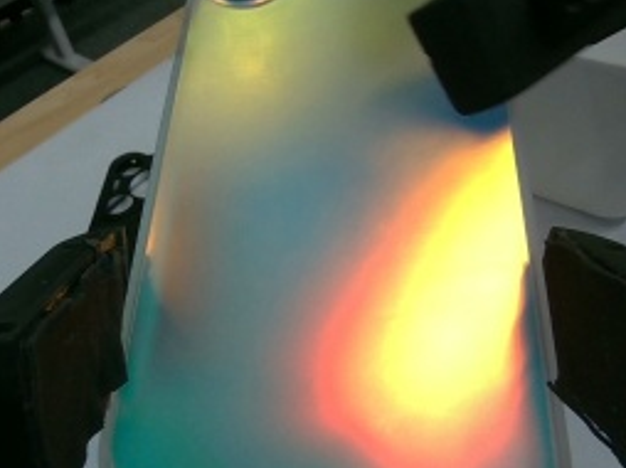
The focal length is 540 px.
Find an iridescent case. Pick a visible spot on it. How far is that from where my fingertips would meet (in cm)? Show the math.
Where the fingertips would meet: at (329, 277), depth ≈ 11.4 cm
Iridescent case: at (336, 407), depth ≈ 8.2 cm
Forward = object depth - fingertip depth = 8.2 - 11.4 = -3.2 cm
Right of the fingertips ≈ -0.1 cm
Down from the fingertips ≈ 1.8 cm
Distance = √(forward² + right² + down²) = √((-3.2)² + (-0.1)² + 1.8²) = 3.7 cm
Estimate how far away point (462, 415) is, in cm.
8.2
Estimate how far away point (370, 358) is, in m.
0.085
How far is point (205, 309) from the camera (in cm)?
8.9
